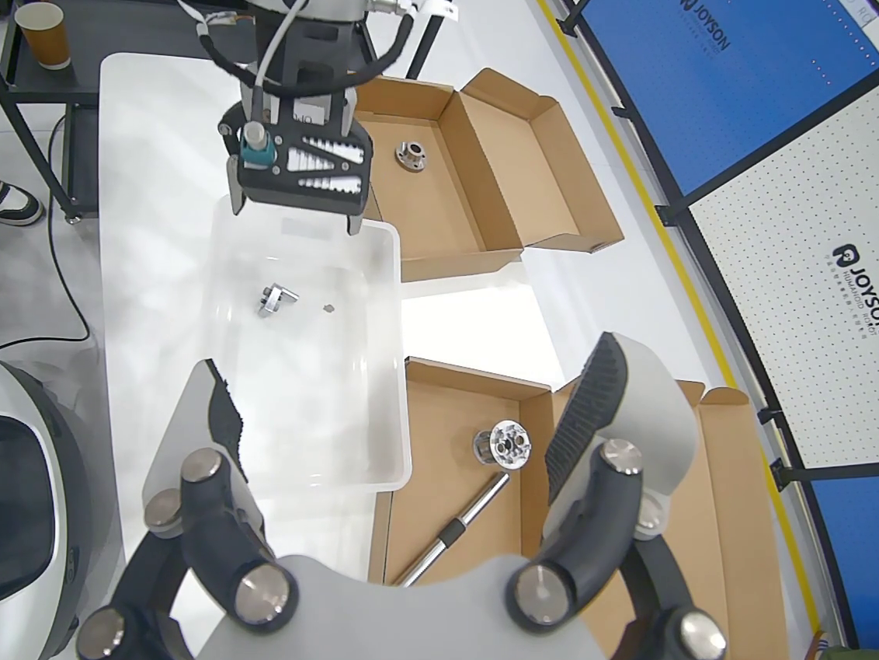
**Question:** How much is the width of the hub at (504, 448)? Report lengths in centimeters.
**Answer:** roughly 6.9 centimeters

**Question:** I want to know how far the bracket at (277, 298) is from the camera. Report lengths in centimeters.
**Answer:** Its depth is about 44.8 centimeters.

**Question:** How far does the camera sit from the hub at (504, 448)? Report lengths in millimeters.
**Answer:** It's about 446 millimeters away.

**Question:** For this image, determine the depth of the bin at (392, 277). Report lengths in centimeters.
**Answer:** The depth is 43.3 centimeters.

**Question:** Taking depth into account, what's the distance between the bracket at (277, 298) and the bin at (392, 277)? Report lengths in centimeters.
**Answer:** ~14.0 centimeters

